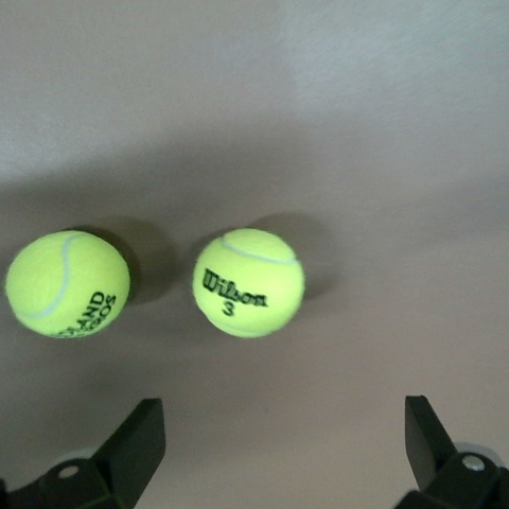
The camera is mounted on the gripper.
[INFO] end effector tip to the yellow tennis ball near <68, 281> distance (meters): 0.150
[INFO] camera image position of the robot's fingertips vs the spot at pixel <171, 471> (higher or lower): higher
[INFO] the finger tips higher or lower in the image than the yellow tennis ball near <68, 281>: lower
